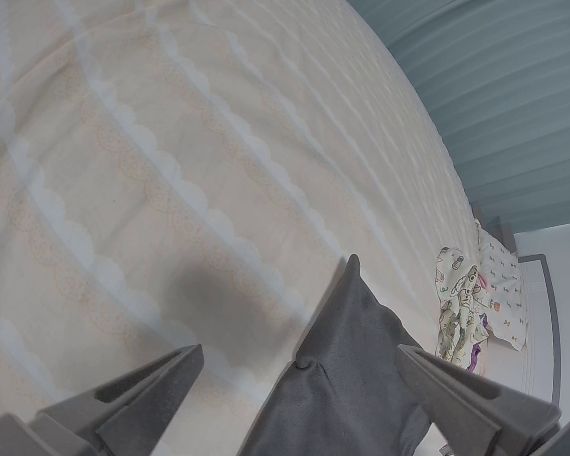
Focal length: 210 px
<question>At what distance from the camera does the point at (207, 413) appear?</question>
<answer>4.2 inches</answer>
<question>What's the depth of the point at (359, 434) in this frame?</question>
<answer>5.7 inches</answer>
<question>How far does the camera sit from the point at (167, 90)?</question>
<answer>5.8 inches</answer>
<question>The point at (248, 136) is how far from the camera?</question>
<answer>7.2 inches</answer>
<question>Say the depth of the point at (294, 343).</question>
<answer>6.3 inches</answer>
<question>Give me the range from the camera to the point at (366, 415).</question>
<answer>6.4 inches</answer>
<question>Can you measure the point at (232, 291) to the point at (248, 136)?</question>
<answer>5.3 inches</answer>
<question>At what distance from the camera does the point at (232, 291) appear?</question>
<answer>5.6 inches</answer>
